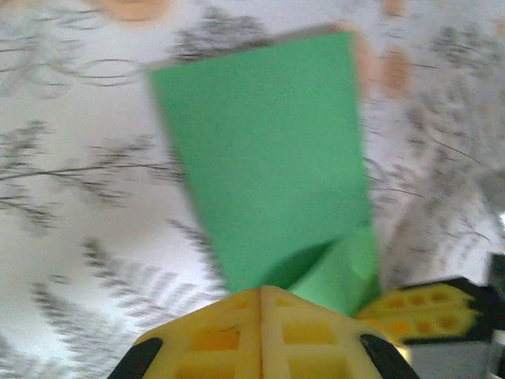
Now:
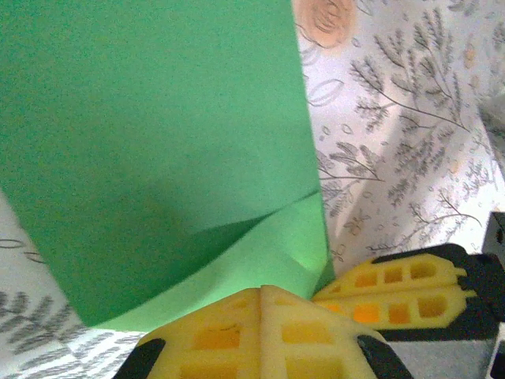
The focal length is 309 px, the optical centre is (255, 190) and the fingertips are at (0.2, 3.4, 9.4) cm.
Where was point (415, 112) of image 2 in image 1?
[445, 147]
